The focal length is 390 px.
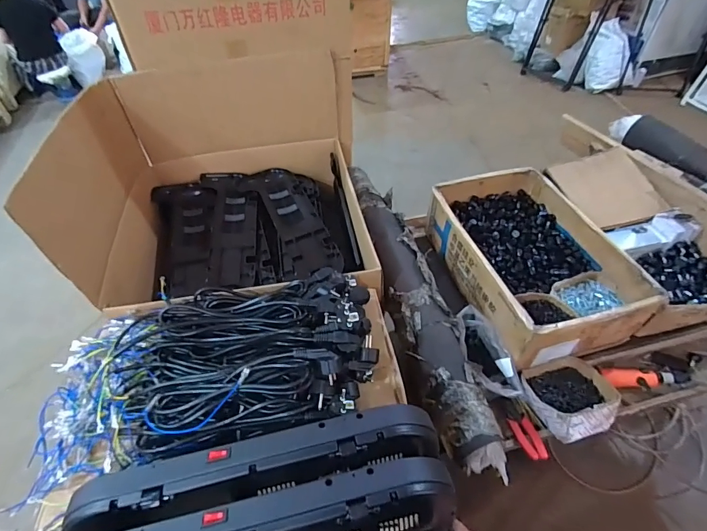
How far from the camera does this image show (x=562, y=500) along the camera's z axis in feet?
4.715

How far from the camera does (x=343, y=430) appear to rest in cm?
51.0

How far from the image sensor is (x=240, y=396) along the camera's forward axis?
1.933 feet

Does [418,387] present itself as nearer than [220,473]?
No

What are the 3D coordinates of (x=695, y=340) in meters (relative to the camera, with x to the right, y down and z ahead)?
(0.887, 0.192, 1.058)

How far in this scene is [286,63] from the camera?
0.982m

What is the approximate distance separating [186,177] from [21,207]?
56.0 centimetres

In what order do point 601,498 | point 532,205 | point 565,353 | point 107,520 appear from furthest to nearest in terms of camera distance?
point 601,498
point 532,205
point 565,353
point 107,520

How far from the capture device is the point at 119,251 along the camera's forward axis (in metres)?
0.892

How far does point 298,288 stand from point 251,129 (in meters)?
0.629

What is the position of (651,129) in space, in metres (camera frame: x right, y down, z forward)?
(1.039, -0.478, 1.370)

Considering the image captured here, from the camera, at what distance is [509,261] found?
1.111 metres

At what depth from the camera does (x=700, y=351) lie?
1074mm

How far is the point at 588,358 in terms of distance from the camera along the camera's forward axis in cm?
99.7

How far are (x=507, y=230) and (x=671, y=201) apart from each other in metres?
0.524

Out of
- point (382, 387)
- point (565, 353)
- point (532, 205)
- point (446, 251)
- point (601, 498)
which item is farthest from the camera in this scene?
point (601, 498)

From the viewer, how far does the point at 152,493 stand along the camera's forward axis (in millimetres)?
472

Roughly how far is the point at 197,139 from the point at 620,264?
3.881ft

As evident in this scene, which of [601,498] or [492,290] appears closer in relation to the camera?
[492,290]

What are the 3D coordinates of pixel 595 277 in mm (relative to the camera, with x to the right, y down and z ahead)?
(645, 29, 1066)

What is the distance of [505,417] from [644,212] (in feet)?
2.612

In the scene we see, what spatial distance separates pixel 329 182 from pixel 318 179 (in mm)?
37

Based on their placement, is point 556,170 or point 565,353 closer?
point 565,353
